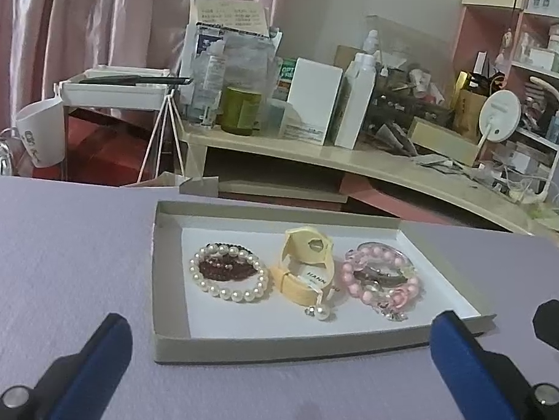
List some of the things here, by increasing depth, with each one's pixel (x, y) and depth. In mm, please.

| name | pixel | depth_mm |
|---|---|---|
| white shallow box | [190, 325] | 262 |
| white pearl bracelet | [256, 293] | 306 |
| dark brown bracelet | [229, 263] | 335 |
| yellow watch | [306, 246] | 362 |
| pink bead bracelet | [377, 274] | 374 |
| white mug | [40, 126] | 538 |
| white shallow box | [81, 90] | 590 |
| white plastic bottle | [204, 109] | 744 |
| green glass jar | [240, 107] | 768 |
| white box | [314, 90] | 835 |
| white box | [357, 91] | 860 |
| white box | [545, 60] | 865 |

